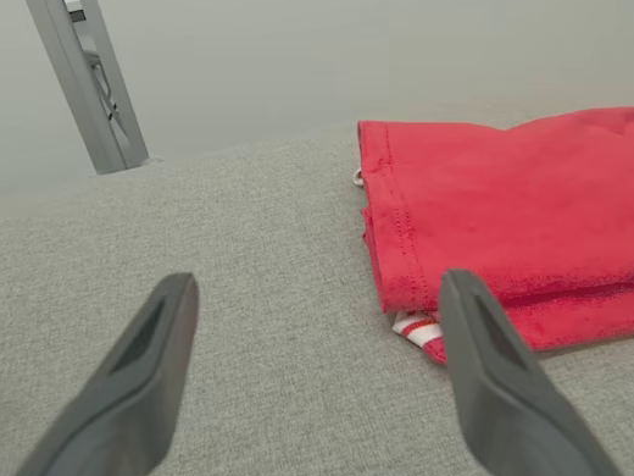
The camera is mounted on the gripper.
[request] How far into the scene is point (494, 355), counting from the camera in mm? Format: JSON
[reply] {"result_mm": 88}
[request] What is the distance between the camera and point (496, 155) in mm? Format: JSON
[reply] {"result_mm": 305}
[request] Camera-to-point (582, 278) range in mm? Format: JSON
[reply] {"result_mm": 239}
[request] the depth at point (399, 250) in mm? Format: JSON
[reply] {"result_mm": 262}
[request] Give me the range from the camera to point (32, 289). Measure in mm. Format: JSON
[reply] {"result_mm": 312}
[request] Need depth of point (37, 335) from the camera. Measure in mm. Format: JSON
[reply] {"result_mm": 278}
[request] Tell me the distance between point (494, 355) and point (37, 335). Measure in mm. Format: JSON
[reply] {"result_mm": 248}
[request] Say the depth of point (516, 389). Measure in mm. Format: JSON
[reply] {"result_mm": 82}
